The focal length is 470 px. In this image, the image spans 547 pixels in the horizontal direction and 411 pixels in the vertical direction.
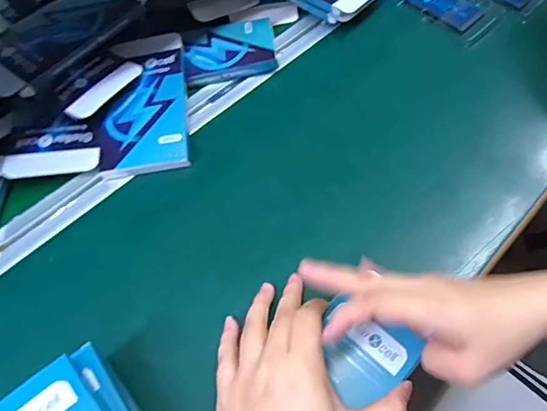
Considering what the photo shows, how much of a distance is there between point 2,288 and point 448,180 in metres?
0.380

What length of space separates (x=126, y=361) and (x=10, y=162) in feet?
0.710

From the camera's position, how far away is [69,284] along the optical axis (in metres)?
0.421

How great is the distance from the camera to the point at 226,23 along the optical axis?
53.7 centimetres

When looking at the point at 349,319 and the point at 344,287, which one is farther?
the point at 344,287

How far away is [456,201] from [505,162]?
6.6 centimetres

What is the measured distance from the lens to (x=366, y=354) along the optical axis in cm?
32.3

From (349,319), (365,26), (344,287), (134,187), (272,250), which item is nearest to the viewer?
(349,319)

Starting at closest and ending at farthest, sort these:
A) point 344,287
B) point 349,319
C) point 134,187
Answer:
point 349,319
point 344,287
point 134,187

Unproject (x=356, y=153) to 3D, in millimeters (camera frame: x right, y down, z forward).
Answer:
(79, -48, 424)

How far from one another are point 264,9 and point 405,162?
26.5 centimetres

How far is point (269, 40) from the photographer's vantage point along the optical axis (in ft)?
1.650

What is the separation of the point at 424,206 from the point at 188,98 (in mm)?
261

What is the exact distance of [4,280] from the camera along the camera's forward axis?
44.1 centimetres

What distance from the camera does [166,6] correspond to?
567mm

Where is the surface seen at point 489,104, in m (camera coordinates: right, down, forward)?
(0.219, -0.103, 0.436)

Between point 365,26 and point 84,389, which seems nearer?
point 84,389

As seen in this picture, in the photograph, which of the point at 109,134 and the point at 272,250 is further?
the point at 109,134

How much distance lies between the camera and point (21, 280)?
437mm

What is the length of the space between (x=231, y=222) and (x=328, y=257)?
3.55 inches

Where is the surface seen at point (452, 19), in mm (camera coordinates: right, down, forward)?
(201, -210, 490)

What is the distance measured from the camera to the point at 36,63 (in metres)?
0.482

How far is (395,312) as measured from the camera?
0.280 m
